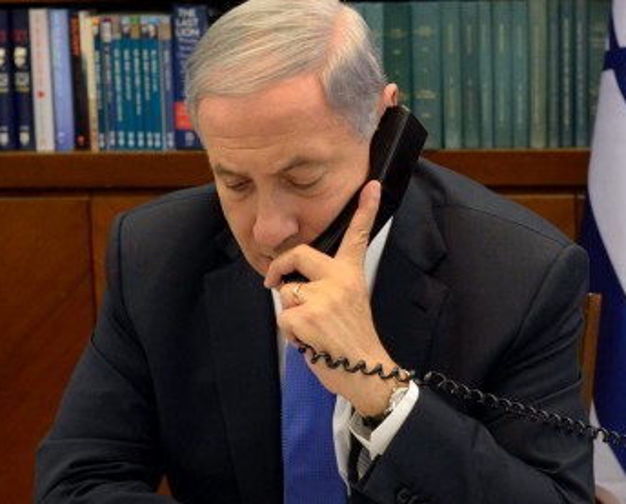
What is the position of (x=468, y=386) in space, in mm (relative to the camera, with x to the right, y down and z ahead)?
(187, 162, 1803)

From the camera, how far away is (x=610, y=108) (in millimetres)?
2910

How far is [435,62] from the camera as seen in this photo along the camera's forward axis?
319cm

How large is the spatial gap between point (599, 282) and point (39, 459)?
1.42 m

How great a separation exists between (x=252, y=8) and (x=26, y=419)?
6.36ft

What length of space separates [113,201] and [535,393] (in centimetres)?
168

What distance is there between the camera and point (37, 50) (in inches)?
129

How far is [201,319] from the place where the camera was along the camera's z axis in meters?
1.93

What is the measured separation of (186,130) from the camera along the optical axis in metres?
3.25

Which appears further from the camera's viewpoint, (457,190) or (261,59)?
(457,190)

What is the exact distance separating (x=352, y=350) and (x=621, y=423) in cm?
142

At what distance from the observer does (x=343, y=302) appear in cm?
164

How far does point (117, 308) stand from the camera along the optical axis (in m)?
1.96

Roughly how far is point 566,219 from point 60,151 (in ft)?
3.63

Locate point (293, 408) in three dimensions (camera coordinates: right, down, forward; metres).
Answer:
(-0.02, 0.20, 1.87)

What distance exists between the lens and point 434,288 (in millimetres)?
1837

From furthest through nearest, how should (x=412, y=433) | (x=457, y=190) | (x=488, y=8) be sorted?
(x=488, y=8), (x=457, y=190), (x=412, y=433)

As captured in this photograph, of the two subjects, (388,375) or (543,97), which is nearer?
(388,375)

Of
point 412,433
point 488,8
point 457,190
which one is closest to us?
point 412,433

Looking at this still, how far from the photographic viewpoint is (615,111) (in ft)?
9.50

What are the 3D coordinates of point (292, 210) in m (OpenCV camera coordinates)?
(-0.02, -0.05, 1.71)

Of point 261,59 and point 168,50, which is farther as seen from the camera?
point 168,50

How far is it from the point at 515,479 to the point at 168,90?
70.1 inches
